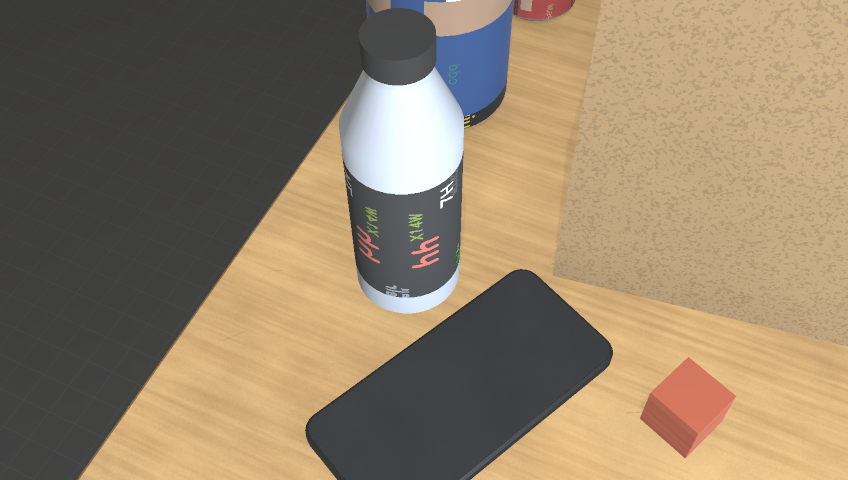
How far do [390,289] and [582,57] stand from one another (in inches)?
8.65

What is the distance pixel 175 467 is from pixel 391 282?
132 millimetres

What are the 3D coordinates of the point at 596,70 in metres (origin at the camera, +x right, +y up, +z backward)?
(0.068, 0.067, -0.368)

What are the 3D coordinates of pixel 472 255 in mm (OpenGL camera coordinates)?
(26, -8, -495)

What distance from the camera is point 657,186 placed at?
1.344ft

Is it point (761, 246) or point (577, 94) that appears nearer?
point (761, 246)

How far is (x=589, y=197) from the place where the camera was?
429mm

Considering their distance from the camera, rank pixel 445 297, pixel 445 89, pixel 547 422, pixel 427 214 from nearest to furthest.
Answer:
pixel 445 89, pixel 427 214, pixel 547 422, pixel 445 297

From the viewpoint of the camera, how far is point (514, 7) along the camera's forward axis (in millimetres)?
595

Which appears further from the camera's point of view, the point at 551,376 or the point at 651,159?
the point at 551,376

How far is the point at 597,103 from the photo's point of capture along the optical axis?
381 millimetres

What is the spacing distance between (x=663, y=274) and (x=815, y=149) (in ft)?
0.367

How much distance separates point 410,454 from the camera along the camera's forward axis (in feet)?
1.381

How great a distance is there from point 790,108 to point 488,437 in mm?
192

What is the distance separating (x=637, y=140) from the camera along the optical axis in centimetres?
39.1

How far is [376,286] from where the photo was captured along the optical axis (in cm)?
46.2

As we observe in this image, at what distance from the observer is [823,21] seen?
0.320 m
